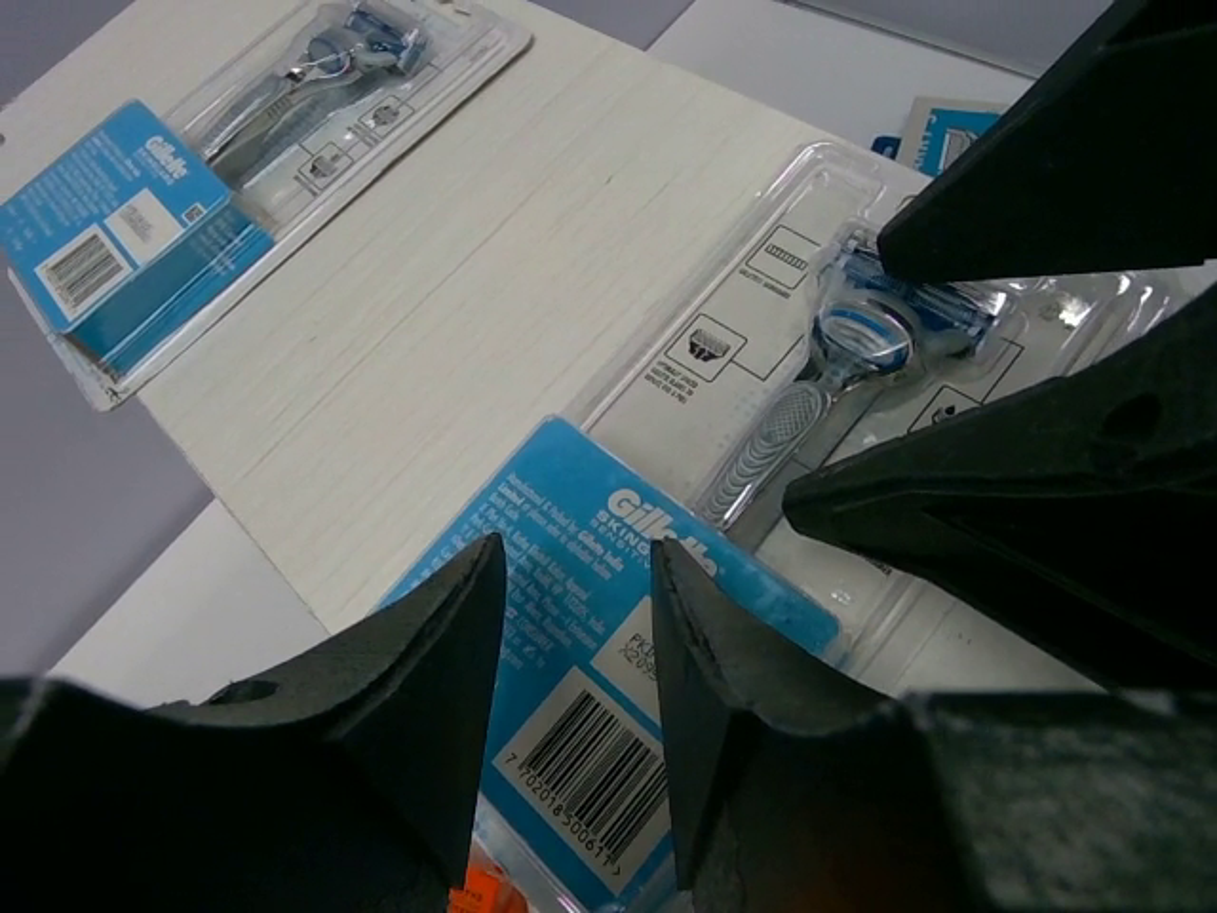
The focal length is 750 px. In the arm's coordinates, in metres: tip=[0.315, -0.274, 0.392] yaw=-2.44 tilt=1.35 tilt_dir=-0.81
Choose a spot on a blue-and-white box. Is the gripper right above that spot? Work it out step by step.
Blue-and-white box: at (124, 238)
Where the gripper would land: (590, 564)
Error right in the image ≈ -0.157 m
Error up in the image ≈ 0.117 m
Image right, in the arm's axes = (cos(yaw), sin(yaw)) = (cos(-2.44), sin(-2.44)) = (-0.764, -0.645)
Image up, in the arm's axes = (-sin(yaw), cos(yaw)) = (0.645, -0.764)
Move = error right · image right + error up · image up = -0.157 · (-0.764, -0.645) + 0.117 · (0.645, -0.764) = (0.195, 0.012) m
Goal = tip + move = (0.315, -0.274) + (0.195, 0.012) = (0.510, -0.262) m
Length of the move = √(0.195² + 0.012²) = 0.195 m
Lined up (within 0.02 m)? 0.195 ≥ 0.02, so no
